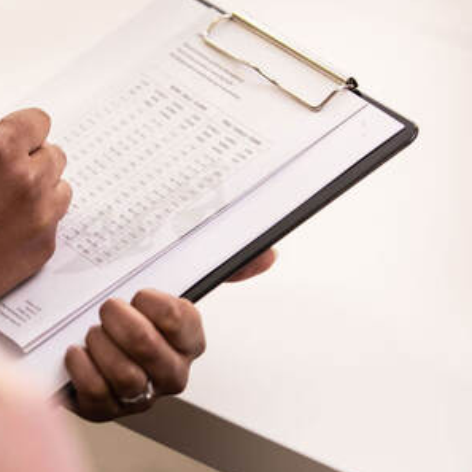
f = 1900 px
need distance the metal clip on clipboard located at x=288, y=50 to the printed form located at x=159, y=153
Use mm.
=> 99 mm
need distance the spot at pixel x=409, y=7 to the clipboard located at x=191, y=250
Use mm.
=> 419 mm
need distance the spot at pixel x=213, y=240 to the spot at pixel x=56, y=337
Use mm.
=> 97 mm
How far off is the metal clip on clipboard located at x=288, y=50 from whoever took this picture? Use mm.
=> 1070 mm
